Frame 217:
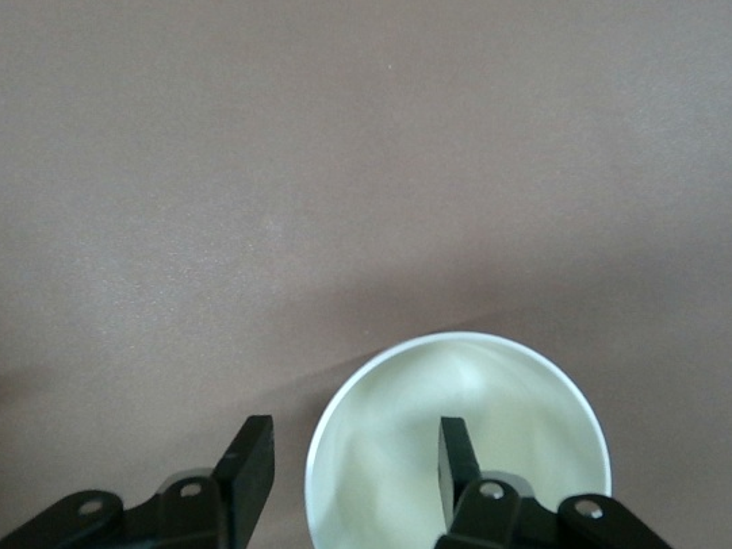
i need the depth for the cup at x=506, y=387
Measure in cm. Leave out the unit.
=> 19.9
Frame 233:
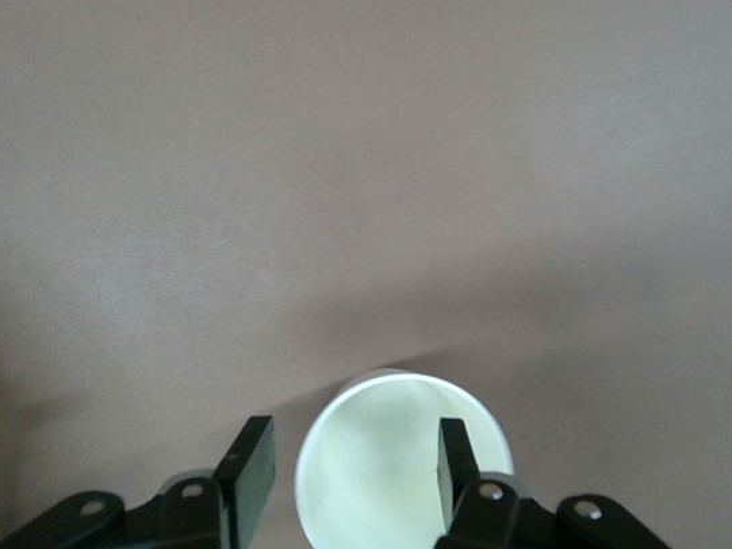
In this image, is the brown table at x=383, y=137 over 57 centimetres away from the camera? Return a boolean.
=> false
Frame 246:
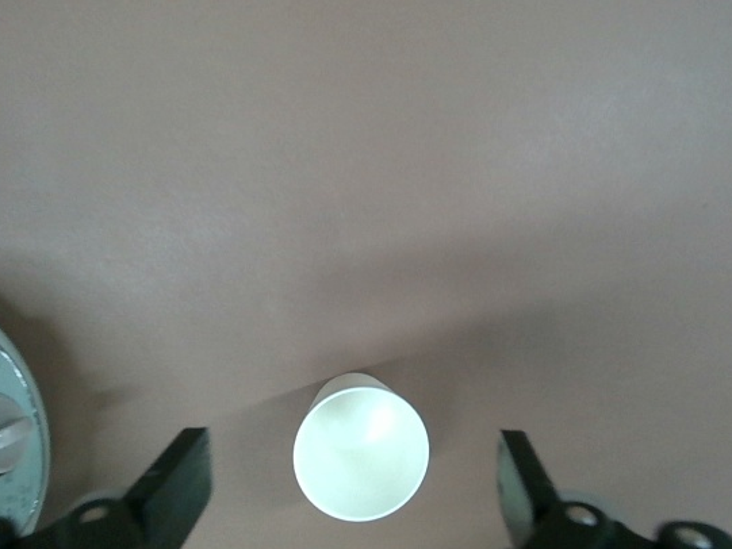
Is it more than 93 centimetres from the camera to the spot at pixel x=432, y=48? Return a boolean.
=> false
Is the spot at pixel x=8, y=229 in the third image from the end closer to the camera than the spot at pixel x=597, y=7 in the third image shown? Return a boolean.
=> true
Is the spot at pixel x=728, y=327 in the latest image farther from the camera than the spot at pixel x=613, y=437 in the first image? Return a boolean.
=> true
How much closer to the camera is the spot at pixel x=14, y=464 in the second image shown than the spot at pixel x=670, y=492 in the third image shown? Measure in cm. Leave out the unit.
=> 14.5
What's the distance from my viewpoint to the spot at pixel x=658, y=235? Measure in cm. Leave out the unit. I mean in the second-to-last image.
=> 27.9
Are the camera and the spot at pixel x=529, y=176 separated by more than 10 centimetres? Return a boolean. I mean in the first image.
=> true
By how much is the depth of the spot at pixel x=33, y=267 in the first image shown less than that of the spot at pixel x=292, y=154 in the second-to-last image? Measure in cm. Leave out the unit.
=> 5.8
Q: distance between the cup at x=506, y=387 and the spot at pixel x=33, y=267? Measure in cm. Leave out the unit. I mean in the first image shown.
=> 19.2
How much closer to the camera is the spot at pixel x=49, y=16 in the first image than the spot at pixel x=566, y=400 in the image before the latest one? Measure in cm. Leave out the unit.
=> 5.8
